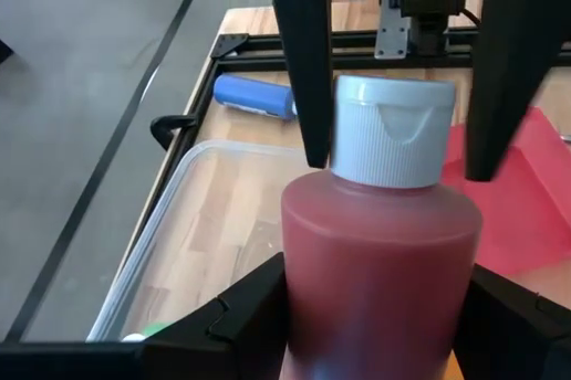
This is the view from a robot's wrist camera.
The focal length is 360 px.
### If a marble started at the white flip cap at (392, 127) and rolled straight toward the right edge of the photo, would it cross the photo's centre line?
no

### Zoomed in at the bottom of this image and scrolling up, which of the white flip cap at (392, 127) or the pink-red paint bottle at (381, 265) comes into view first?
the pink-red paint bottle

